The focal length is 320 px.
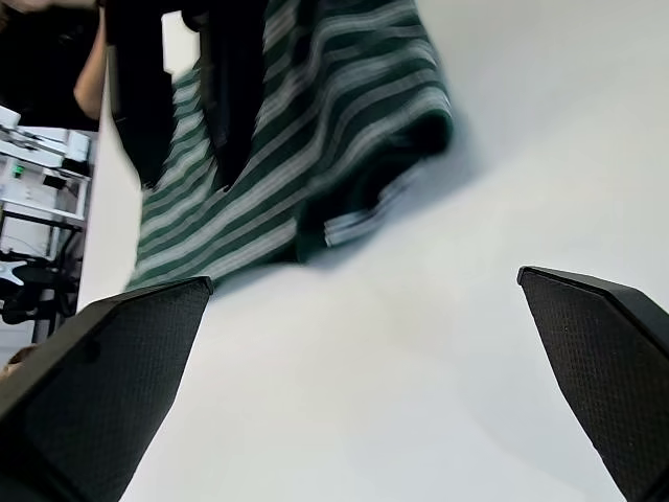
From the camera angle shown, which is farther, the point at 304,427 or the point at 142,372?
the point at 304,427

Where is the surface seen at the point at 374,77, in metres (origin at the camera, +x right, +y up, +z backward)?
(0.017, 0.106, -0.176)

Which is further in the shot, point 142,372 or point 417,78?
point 417,78

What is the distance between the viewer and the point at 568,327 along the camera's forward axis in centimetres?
7.9

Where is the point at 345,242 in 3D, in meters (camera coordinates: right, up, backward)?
(0.001, 0.017, -0.202)

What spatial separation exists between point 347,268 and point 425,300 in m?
0.054

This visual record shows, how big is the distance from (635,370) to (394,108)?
15.2cm

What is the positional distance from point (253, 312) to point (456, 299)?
0.153 meters

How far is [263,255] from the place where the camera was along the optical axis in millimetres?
234

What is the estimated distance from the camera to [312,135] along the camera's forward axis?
0.207 meters

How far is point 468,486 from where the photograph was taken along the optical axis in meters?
0.140

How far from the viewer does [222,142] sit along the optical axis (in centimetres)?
14.6

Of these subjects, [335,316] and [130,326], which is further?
[335,316]

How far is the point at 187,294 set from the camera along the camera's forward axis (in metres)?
0.088

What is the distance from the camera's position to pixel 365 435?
173 mm

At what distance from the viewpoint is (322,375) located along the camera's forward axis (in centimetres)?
19.7

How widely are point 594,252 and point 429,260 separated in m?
0.069

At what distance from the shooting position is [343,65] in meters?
0.185

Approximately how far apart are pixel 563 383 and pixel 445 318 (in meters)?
0.079

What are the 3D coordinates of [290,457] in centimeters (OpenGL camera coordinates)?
(-3.4, -12.0, -20.0)

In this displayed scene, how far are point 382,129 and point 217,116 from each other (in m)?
0.081
